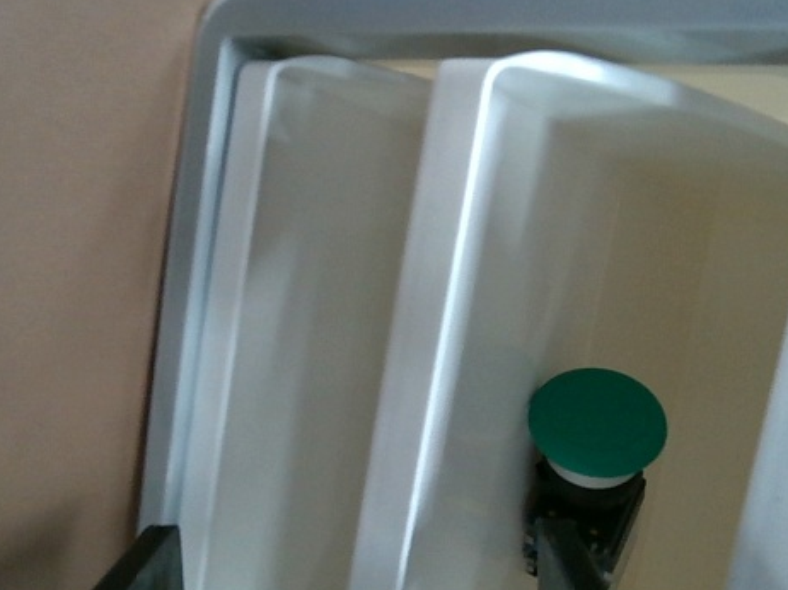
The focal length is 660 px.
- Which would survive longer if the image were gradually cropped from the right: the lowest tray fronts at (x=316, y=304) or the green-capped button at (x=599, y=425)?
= the lowest tray fronts
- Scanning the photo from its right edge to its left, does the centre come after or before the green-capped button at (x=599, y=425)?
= after
